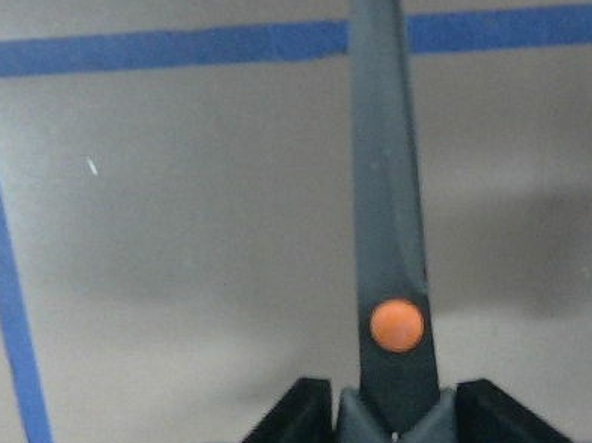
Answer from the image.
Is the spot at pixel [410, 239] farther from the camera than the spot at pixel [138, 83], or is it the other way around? The spot at pixel [138, 83]
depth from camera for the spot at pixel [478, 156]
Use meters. About 0.188 m
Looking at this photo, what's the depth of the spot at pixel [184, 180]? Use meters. About 0.202 m
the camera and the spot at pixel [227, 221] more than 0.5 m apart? Nope
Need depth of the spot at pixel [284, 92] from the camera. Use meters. About 0.193 m
